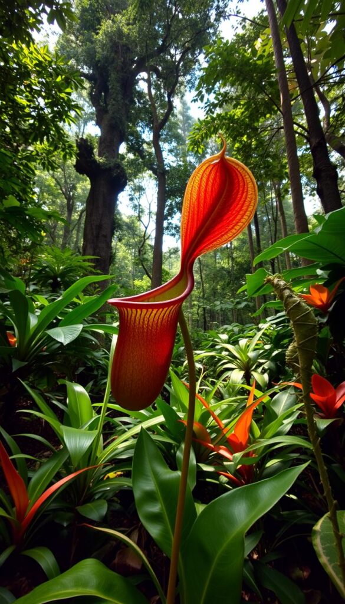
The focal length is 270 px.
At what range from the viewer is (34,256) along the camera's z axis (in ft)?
5.13

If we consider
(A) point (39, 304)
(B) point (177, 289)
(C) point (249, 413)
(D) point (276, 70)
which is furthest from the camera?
(D) point (276, 70)

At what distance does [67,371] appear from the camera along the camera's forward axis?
1.01m

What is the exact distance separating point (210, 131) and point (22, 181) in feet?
6.77

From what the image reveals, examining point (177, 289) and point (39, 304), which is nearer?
point (177, 289)

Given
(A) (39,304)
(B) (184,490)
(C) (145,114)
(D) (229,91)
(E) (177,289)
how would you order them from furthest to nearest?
(C) (145,114)
(D) (229,91)
(A) (39,304)
(E) (177,289)
(B) (184,490)

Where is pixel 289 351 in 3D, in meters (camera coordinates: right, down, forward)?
(0.17, 0.07, 0.39)

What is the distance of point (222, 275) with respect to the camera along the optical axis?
10.4 meters

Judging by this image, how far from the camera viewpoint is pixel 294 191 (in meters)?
1.47

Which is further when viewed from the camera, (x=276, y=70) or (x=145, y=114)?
(x=145, y=114)

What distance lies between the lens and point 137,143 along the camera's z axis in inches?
293

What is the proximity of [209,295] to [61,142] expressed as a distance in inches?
392

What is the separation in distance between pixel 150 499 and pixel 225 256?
9804 mm

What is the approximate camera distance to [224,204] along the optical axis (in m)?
0.39

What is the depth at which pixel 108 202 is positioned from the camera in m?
5.09

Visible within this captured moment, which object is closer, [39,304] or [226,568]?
[226,568]

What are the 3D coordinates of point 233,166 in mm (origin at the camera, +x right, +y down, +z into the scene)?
(87, -194, 386)

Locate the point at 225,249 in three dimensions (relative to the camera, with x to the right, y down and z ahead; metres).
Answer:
(1.98, -1.97, 10.05)

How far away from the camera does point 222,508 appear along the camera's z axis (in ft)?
1.34

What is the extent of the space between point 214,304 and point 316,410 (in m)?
6.00

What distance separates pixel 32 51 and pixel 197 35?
6618 mm

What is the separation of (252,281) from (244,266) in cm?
790

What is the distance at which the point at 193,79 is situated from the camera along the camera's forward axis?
727 centimetres
